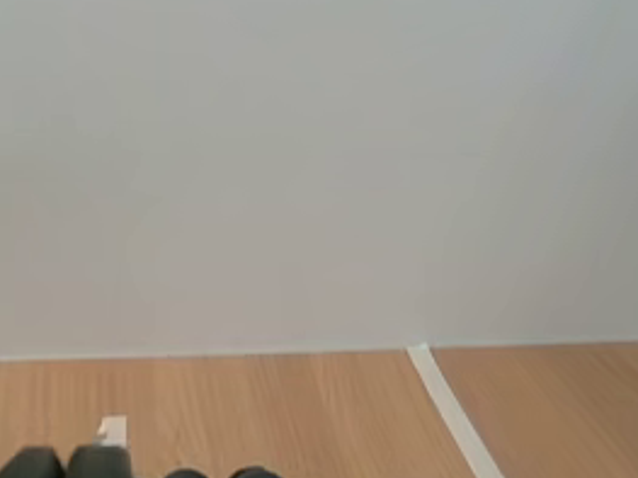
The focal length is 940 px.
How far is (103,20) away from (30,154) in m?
0.08

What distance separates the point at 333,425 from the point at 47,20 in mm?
235

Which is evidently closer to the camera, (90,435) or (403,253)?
(90,435)

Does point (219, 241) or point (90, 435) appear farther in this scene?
point (219, 241)

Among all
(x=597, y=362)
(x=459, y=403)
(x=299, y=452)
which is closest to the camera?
(x=299, y=452)

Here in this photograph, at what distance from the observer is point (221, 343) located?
1.679 feet

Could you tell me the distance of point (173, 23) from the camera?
43.7 cm

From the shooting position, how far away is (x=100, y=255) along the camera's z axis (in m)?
0.48

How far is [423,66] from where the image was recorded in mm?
468

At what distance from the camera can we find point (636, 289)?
54.0 centimetres

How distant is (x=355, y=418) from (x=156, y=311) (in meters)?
0.12

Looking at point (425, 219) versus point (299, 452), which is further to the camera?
point (425, 219)

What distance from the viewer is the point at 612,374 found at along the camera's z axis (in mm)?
520

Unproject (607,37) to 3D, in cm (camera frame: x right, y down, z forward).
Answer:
(13.7, -9.8, 47.8)

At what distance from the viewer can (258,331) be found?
512 millimetres

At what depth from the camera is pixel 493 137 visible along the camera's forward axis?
0.49m

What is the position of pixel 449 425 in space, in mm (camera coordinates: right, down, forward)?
(61, 89, 464)

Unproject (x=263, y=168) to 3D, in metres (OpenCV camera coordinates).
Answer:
(-0.029, -0.035, 0.475)

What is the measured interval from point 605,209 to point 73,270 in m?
0.28

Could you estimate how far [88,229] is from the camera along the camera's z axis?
471mm

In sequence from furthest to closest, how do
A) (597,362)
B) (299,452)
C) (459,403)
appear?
(597,362) → (459,403) → (299,452)

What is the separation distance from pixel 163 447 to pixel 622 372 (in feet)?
0.82

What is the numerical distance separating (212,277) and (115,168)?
0.08 metres
